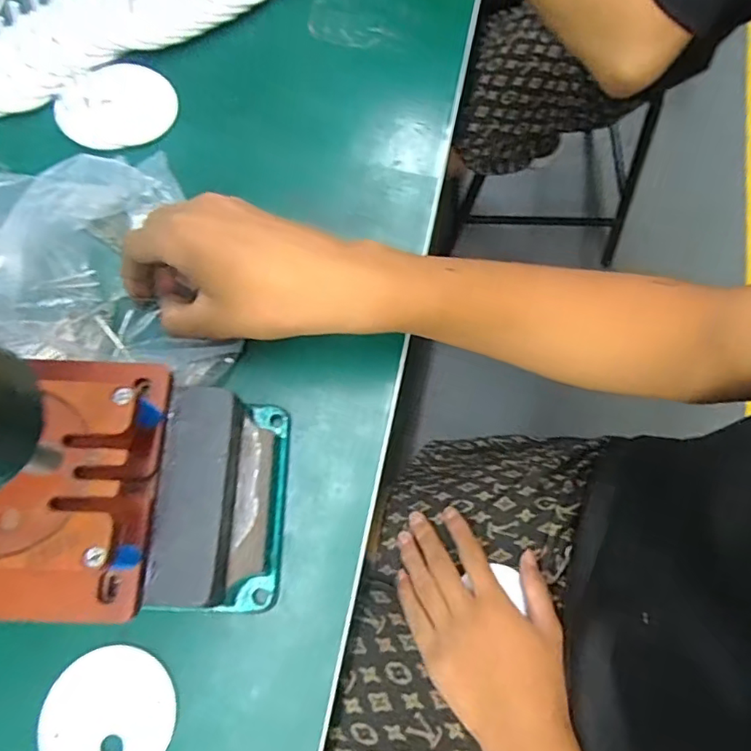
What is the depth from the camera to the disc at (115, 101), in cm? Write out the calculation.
Edges: (53, 107), (178, 107)
Physical span across the view ≈ 8.6 cm
Span in pixels = 178 − 53 = 125 px
Focal length ≈ 570 px
Distance from the camera = focal length × physical span / span in pixels = 570 × 8.6 / 125 = 39.2 cm
